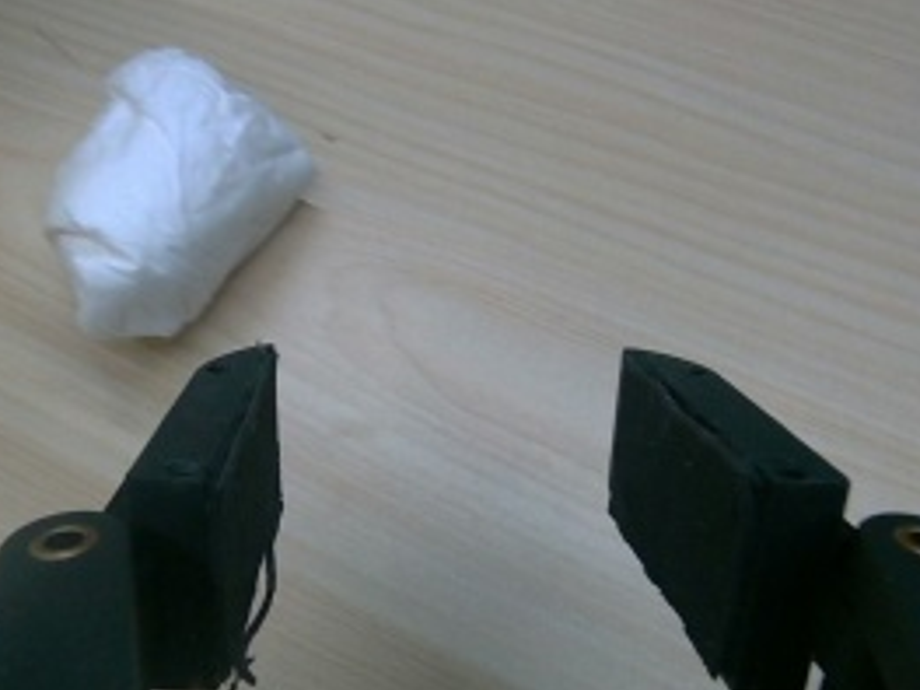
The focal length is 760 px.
the crumpled white wad at (x=169, y=190) width (centimeters): 4.1
the crumpled white wad at (x=169, y=190) z-depth (centimeters): 15.2
